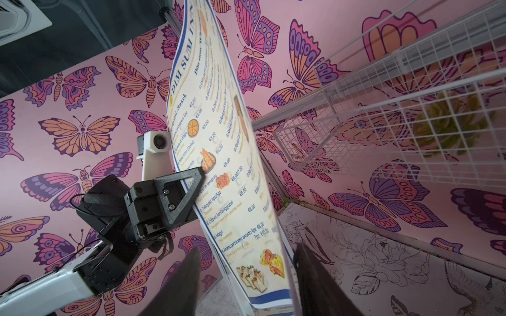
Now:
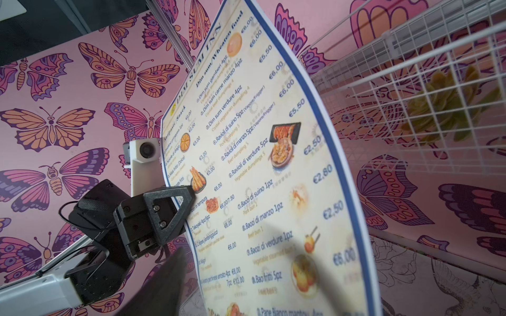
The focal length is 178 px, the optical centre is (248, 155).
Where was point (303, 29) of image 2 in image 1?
[316, 43]
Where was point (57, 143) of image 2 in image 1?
[87, 148]
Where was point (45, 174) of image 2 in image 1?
[77, 176]
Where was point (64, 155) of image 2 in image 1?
[94, 159]
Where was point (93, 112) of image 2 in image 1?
[118, 119]
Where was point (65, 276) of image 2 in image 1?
moved
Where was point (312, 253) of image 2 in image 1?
moved
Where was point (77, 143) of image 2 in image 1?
[104, 148]
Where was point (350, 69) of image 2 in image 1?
[362, 82]
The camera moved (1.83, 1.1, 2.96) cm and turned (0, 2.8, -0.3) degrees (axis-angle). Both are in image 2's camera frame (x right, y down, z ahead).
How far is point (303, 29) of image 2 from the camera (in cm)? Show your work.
Same point in image 1: (316, 43)
Lens distortion: small, but non-square pixels can throw off triangulation
Estimated depth ≈ 33.4 cm
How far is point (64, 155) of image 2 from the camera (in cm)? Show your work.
Same point in image 1: (94, 159)
Lens distortion: small
With the camera's turn undone = (94, 159) rotated by (0, -2.8, 0.3) degrees = (78, 158)
Disparity in x = 78 - 64 = 14 px
Pixels from centre = 78 - 248 = -170 px
Depth = (focal length × move right - pixels from centre × move ahead) / disparity = (178 × 1.83 - (-170) × 2.96) / 14 = (325.74 - (-503.2)) / 14 = 828.94 / 14 = 59.2 cm
